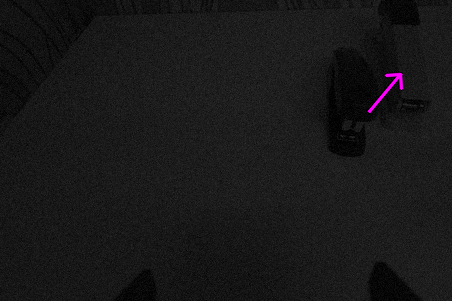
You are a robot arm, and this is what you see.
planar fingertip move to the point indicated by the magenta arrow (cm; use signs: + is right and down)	(12.5, -3.7)
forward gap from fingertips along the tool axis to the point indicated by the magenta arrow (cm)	15.4
